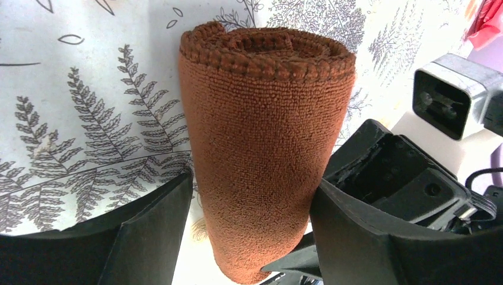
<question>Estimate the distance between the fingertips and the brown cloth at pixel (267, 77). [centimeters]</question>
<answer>approx. 8.4 centimeters</answer>
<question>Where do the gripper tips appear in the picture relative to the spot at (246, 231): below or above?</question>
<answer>above</answer>
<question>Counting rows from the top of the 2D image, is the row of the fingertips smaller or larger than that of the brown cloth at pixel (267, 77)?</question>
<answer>larger</answer>
